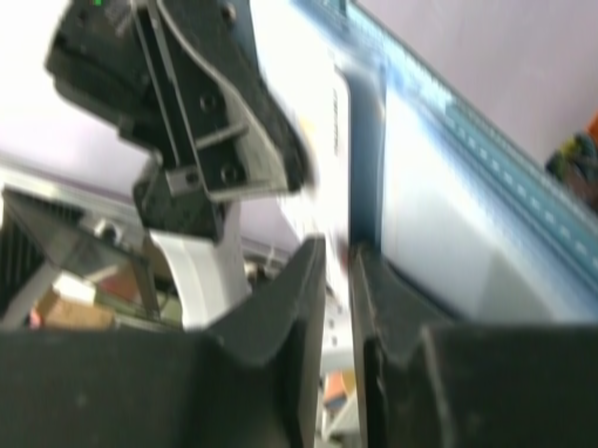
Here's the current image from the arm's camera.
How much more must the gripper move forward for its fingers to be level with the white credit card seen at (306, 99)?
2 cm

